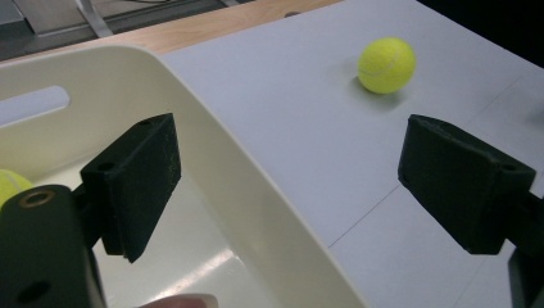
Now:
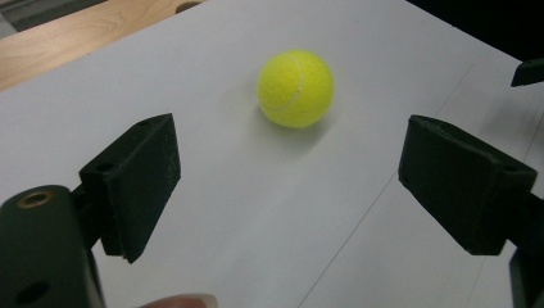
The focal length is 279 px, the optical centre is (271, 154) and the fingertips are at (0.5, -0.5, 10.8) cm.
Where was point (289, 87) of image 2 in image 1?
[387, 58]
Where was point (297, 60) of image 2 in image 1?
[393, 42]
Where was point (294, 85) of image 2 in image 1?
[392, 56]
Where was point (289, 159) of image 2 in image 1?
[371, 116]
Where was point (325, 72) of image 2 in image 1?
[412, 52]
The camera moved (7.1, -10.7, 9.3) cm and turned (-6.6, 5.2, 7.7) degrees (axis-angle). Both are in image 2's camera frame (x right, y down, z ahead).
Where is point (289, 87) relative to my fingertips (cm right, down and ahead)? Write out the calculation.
In image 1: (387, 58)
Lens distortion: small
Without the rotation = (387, 58) rotated by (6.6, -5.2, -7.7) degrees = (347, 11)
Disparity in y = 11 - 87 = -76 px
Pixels from centre = 11 - 154 = -143 px
Depth = (focal length * move down - pixels from centre * move ahead) / disparity = (279 * (-10.7) - (-143) * 9.3) / (-76) = (-2985.3 - (-1329.9)) / (-76) = -1655.4 / (-76) = 21.8 cm
Right of the camera = (x - centre x) * depth / focal length = (289 - 271) * 21.8 / 279 = 1.4 cm
Down from the camera = (y - centre y) * depth / focal length = (87 - 154) * 21.8 / 279 = -5.2 cm
From the fingertips = (right, down, depth) - fingertips = (1.4, -5.2, 21.8) - (0.5, -0.5, 10.8) = (0.9, -4.7, 11.0) cm
Between the fingers? no
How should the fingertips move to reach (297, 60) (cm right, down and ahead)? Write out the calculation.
In image 1: (393, 42)
Lens distortion: small
Without the rotation = (393, 42) rotated by (6.6, -5.2, -7.7) degrees = (352, -7)
Disparity in y = -7 - 60 = -67 px
Pixels from centre = -7 - 154 = -161 px
Depth = (focal length * move down - pixels from centre * move ahead) / disparity = (279 * (-10.7) - (-161) * 9.3) / (-67) = (-2985.3 - (-1497.3)) / (-67) = -1488 / (-67) = 22.2 cm
Right of the camera = (x - centre x) * depth / focal length = (297 - 271) * 22.2 / 279 = 2.1 cm
Down from the camera = (y - centre y) * depth / focal length = (60 - 154) * 22.2 / 279 = -7.5 cm
From the fingertips = (right, down, depth) - fingertips = (2.1, -7.5, 22.2) - (0.5, -0.5, 10.8) = (1.6, -7.0, 11.4) cm
Between the fingers? no
